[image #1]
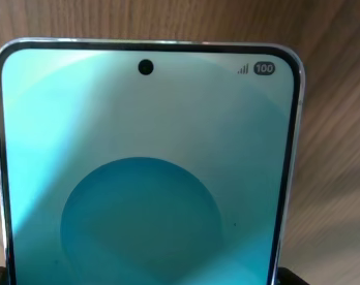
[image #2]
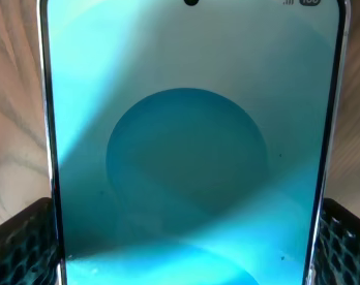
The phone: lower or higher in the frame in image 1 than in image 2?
lower
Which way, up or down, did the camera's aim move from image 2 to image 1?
up
